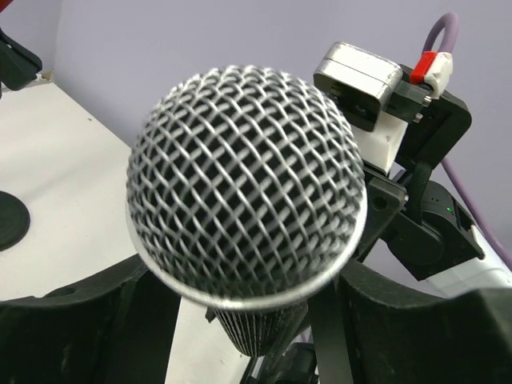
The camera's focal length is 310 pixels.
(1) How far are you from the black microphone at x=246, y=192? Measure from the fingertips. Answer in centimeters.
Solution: 8.6
